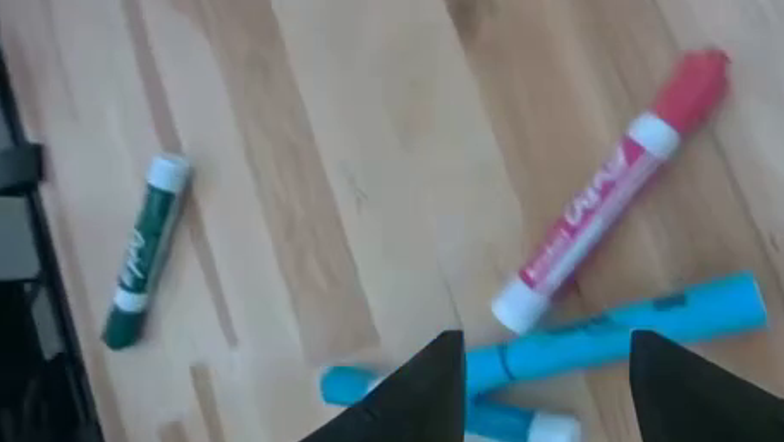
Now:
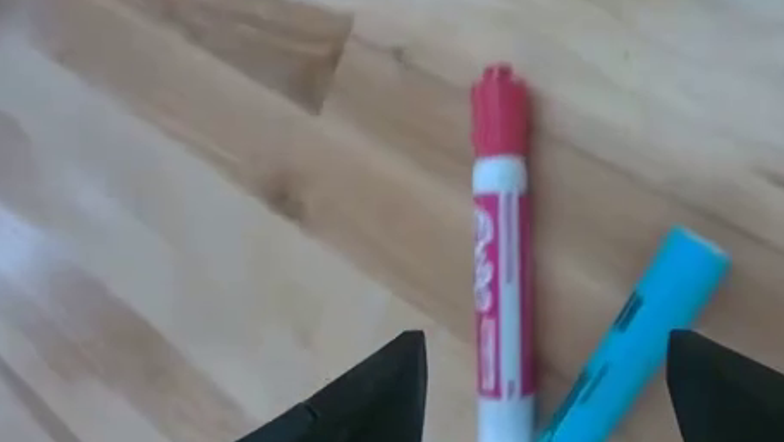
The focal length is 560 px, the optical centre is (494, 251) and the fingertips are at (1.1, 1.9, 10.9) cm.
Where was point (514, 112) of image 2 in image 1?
[704, 100]
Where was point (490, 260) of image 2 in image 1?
[601, 193]
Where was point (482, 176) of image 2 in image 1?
[643, 129]
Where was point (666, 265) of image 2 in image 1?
[719, 291]
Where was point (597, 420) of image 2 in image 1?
[585, 353]
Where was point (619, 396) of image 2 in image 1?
[612, 351]
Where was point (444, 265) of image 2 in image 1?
[558, 160]
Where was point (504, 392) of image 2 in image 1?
[538, 287]
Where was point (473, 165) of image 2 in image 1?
[641, 113]
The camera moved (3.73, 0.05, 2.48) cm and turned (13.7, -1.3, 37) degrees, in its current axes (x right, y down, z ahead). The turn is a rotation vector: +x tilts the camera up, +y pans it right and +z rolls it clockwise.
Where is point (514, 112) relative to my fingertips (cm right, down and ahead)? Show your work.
Match in image 1: (704, 100)
Lens distortion: small
Without the rotation = (704, 100) rotated by (-13.7, 1.3, -37) degrees = (619, 135)
Parallax in x = 619 − 514 = 105 px
Pixels from centre = 619 − 494 = 125 px
Depth = (focal length × move right − pixels from centre × move ahead) ÷ parallax = (560 × 3.73 − 125 × 2.48) ÷ 105 = (2088.8 − 310) ÷ 105 = 1778.8 ÷ 105 = 16.9 cm
Right of the camera = (x − centre x) × depth ÷ focal length = (514 − 494) × 16.9 ÷ 560 = 0.6 cm
Down from the camera = (y − centre y) × depth ÷ focal length = (112 − 251) × 16.9 ÷ 560 = -4.2 cm
From the fingertips = (right, down, depth) − fingertips = (0.6, -4.2, 16.9) − (1.1, 1.9, 10.9) = (-0.5, -6.1, 6.0) cm
Between the fingers? no
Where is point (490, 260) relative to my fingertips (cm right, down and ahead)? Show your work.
Match in image 1: (601, 193)
Lens distortion: small
Without the rotation = (601, 193) rotated by (-13.7, 1.3, -37) degrees = (598, 262)
Parallax in x = 598 − 490 = 108 px
Pixels from centre = 598 − 494 = 104 px
Depth = (focal length × move right − pixels from centre × move ahead) ÷ parallax = (560 × 3.73 − 104 × 2.48) ÷ 108 = (2088.8 − 257.92) ÷ 108 = 1830.88 ÷ 108 = 17.0 cm
Right of the camera = (x − centre x) × depth ÷ focal length = (490 − 494) × 17.0 ÷ 560 = -0.1 cm
Down from the camera = (y − centre y) × depth ÷ focal length = (260 − 251) × 17.0 ÷ 560 = 0.3 cm
From the fingertips = (right, down, depth) − fingertips = (-0.1, 0.3, 17.0) − (1.1, 1.9, 10.9) = (-1.2, -1.6, 6.1) cm
Between the fingers? no
